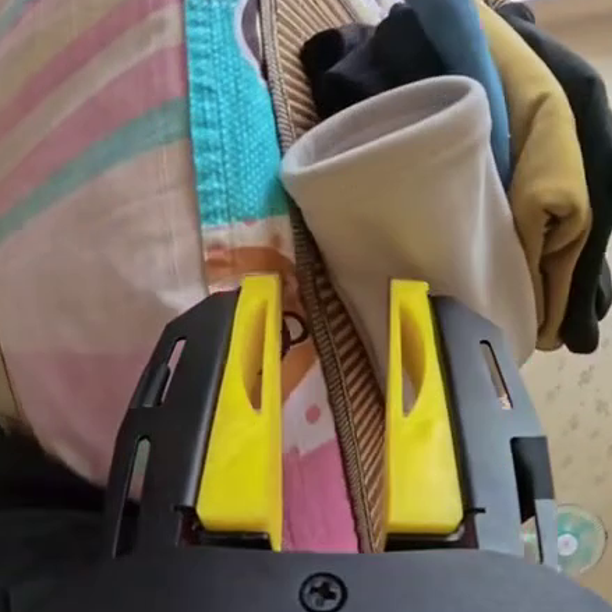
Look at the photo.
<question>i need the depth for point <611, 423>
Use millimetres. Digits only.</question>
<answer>1881</answer>
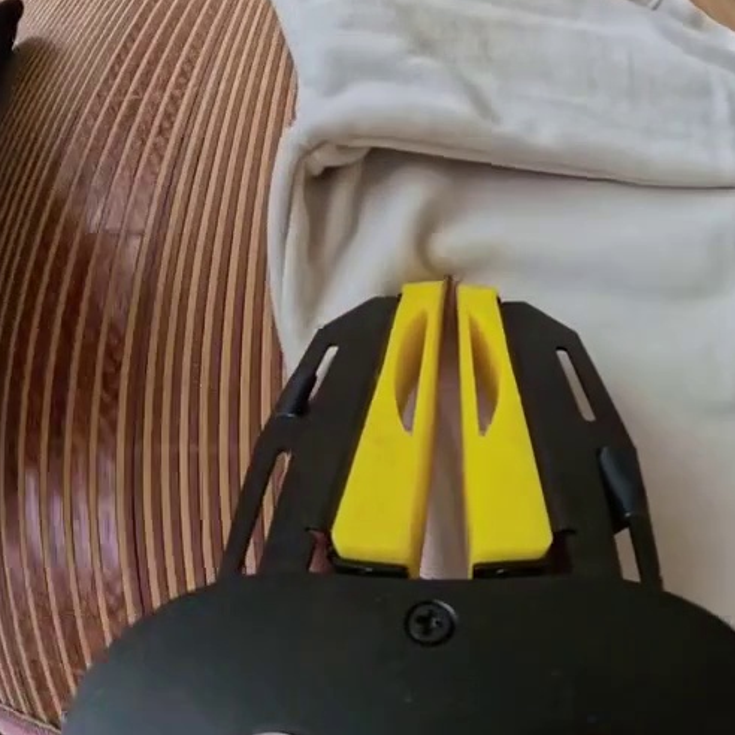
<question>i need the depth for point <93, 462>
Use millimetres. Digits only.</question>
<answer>192</answer>
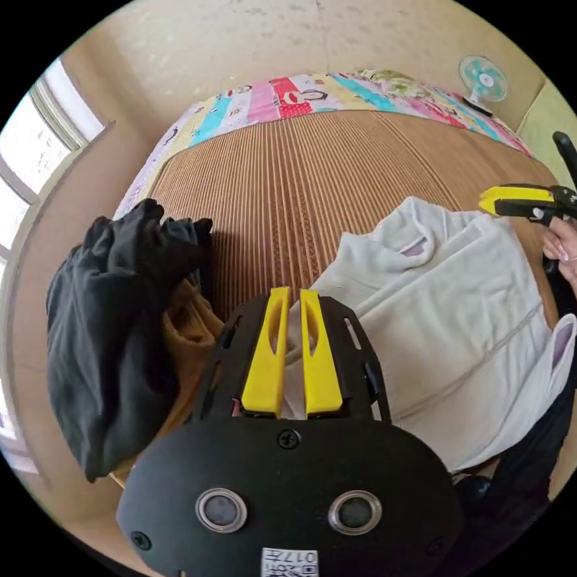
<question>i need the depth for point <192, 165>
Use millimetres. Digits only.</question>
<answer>551</answer>
